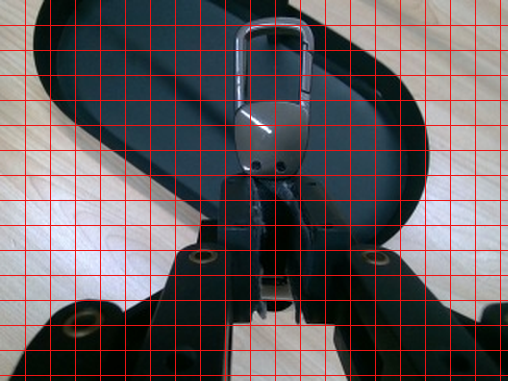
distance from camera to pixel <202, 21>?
268 mm
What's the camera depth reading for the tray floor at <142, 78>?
262 mm
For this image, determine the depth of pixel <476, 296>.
247 mm
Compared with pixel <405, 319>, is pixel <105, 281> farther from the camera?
Yep
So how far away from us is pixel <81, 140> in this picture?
255 mm
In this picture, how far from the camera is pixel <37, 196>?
249 mm
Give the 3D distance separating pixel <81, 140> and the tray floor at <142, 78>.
66 mm
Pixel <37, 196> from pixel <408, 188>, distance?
269 mm
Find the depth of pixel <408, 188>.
245 mm
